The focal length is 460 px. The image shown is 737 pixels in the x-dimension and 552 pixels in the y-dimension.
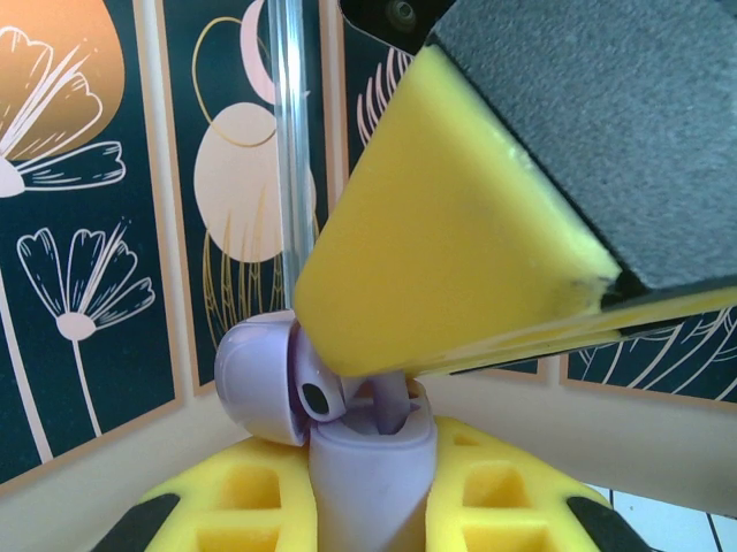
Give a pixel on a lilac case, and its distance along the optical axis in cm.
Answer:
[374, 454], 6.2 cm

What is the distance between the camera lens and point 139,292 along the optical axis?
0.562 m

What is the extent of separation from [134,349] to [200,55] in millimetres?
405

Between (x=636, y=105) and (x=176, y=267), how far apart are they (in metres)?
0.628

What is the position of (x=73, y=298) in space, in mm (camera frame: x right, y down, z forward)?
(-318, 22, 490)

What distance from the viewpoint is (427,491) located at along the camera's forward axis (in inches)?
2.55

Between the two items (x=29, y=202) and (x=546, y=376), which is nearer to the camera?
(x=29, y=202)

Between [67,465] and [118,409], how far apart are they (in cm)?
7.4

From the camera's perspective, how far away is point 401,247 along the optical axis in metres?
0.055

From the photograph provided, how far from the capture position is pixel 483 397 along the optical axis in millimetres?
718

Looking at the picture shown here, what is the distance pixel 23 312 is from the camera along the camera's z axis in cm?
44.8

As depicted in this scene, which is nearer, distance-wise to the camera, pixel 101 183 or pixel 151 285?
pixel 101 183

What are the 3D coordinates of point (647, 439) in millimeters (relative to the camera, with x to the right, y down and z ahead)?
(385, 221, 617)

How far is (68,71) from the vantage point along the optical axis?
472 millimetres

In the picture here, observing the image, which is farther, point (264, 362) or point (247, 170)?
point (247, 170)

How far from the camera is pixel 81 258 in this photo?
49.5 centimetres

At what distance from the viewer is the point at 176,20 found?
58.6 cm

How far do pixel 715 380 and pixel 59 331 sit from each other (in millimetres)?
776
